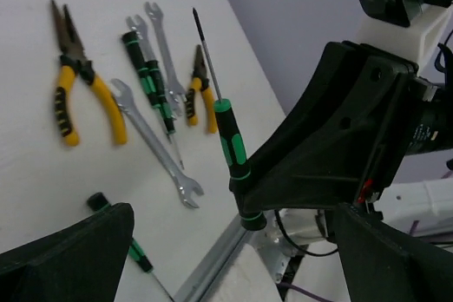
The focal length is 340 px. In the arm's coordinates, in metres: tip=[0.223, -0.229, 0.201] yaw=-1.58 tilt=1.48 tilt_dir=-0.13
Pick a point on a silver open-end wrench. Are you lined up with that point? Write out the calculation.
Silver open-end wrench: pixel (153, 9)
Spot straight below the gripper: (26, 279)
Gap right in the picture: about 0.048 m
Gap up in the picture: about 0.386 m
Picture right, in the arm's axes = (cos(yaw), sin(yaw)) = (cos(-1.58), sin(-1.58)) = (-0.009, -1.000)
Picture up, in the arm's axes = (-sin(yaw), cos(yaw)) = (1.000, -0.009)
Move = gap right * picture right + gap up * picture up = 0.048 * (-0.009, -1.000) + 0.386 * (1.000, -0.009) = (0.386, -0.051) m
Goal = tip + move = (0.223, -0.229) + (0.386, -0.051) = (0.609, -0.280) m
Length of the move = sqrt(0.386^2 + (-0.051)^2) = 0.389 m
Lined up (within 0.02 m)? 0.389 >= 0.02, so no
